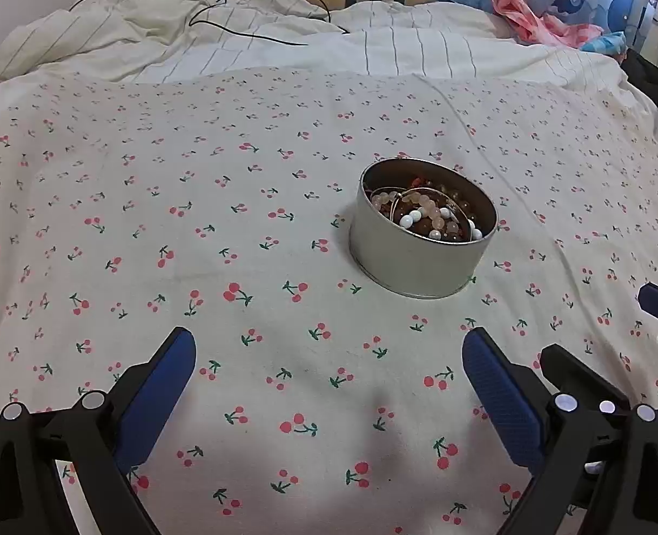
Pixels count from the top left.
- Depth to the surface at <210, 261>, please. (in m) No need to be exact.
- 0.21m
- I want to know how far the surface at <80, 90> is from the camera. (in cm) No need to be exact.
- 34cm
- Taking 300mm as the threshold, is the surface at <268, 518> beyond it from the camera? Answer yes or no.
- no
